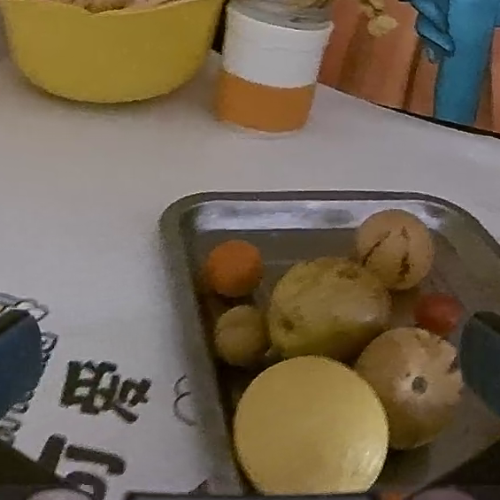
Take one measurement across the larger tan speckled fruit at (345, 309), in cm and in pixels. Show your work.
Actual size ≈ 5.2 cm
Edges: (269, 305), (389, 312)
Size in pixels = sqrt((389 - 269)^2 + (312 - 305)^2) = 120 px
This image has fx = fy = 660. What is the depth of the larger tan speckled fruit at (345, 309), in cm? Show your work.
Depth = focal length * actual size / size in pixels = 660 * 5.2 / 120 = 28.6 cm
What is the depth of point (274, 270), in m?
0.363
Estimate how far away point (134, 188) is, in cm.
41.3
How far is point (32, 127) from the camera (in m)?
0.461
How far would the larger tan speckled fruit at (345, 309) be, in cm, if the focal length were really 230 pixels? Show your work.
Depth = focal length * actual size / size in pixels = 230 * 5.2 / 120 = 10.0 cm
